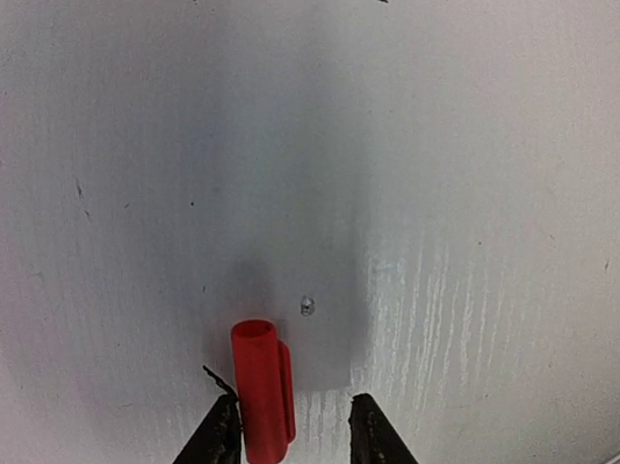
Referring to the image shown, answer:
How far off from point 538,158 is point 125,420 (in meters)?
0.142

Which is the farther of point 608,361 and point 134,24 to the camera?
point 608,361

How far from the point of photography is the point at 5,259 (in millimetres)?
82

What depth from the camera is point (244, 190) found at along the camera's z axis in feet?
0.293

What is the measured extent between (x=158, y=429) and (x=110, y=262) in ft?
0.171

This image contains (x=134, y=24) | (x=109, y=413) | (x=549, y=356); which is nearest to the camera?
(x=134, y=24)

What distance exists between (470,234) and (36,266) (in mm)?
115

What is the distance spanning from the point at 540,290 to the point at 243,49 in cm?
11.2

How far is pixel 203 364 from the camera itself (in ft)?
0.320

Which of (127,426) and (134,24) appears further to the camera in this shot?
(127,426)

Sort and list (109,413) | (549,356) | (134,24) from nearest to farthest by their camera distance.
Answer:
(134,24)
(109,413)
(549,356)

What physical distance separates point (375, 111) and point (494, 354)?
8.4 centimetres

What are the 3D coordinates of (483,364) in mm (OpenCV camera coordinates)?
(55, 43, 114)

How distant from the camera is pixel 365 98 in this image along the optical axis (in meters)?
0.089

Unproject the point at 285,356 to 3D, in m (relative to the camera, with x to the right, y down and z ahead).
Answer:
(-0.006, 0.032, 0.099)

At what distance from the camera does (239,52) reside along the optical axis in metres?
0.082

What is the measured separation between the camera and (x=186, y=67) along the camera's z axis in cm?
8.1

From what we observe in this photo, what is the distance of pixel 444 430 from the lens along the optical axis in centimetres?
11.8

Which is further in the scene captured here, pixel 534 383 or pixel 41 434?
pixel 534 383

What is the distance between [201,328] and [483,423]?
103mm

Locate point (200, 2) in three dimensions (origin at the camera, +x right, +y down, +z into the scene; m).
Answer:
(-0.025, -0.052, 0.078)

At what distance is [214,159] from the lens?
0.284 ft

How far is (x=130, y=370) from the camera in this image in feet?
0.311
